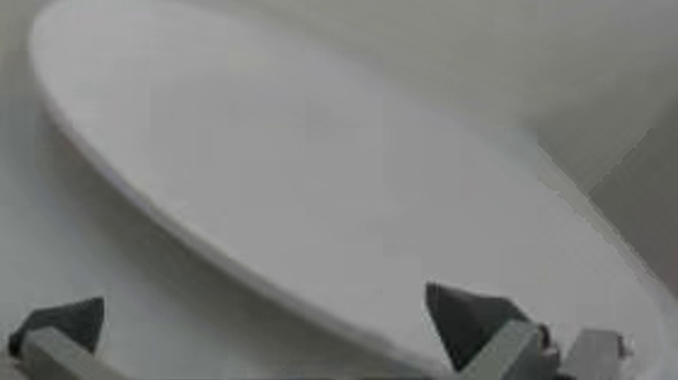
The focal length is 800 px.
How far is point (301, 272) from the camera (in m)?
0.298
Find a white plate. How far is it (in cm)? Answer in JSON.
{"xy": [349, 197], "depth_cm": 39.1}
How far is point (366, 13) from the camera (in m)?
0.715
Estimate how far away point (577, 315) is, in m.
0.353
